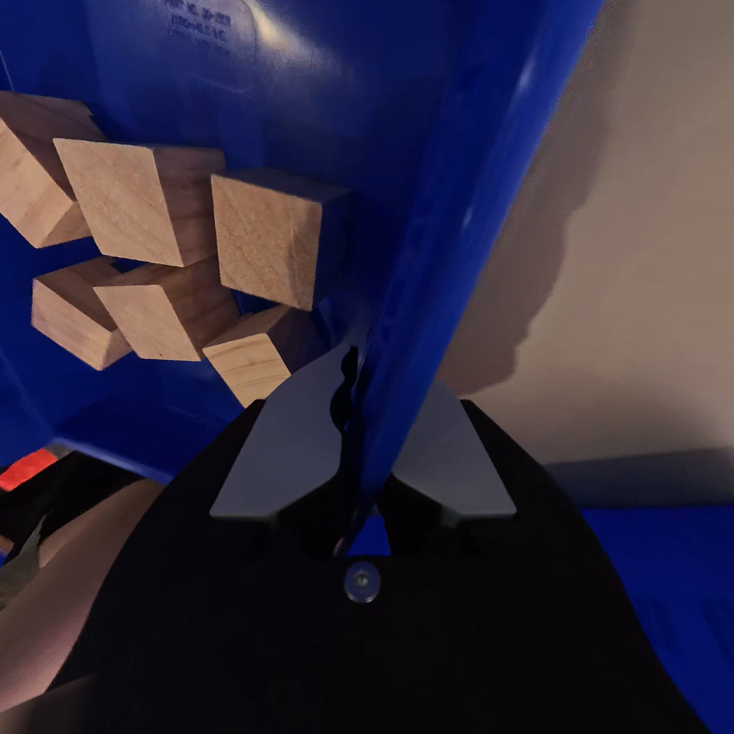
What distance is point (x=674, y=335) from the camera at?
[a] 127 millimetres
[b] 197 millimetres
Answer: a
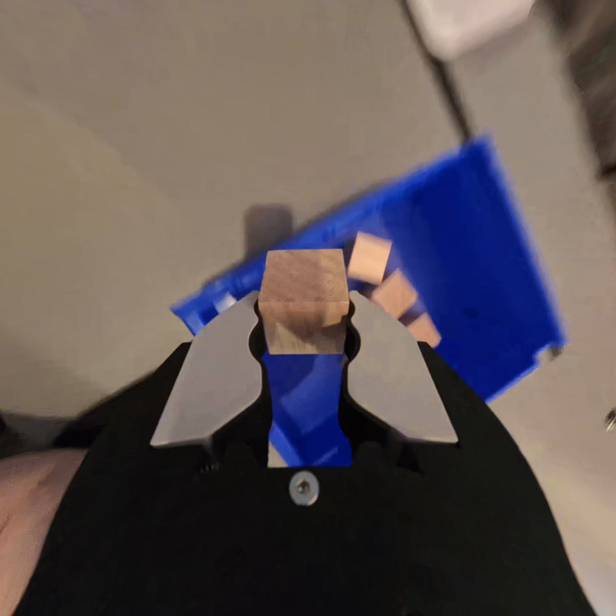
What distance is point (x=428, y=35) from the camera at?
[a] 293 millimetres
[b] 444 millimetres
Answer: a
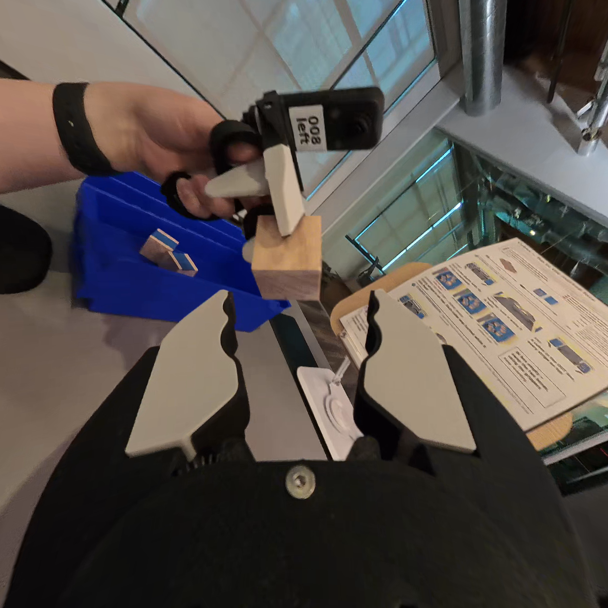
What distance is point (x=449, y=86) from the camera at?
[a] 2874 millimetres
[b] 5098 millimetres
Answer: a
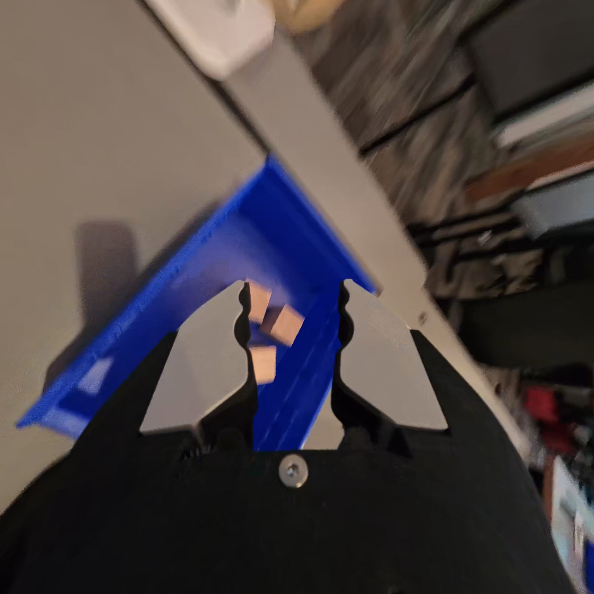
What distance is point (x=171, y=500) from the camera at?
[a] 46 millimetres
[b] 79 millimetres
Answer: a
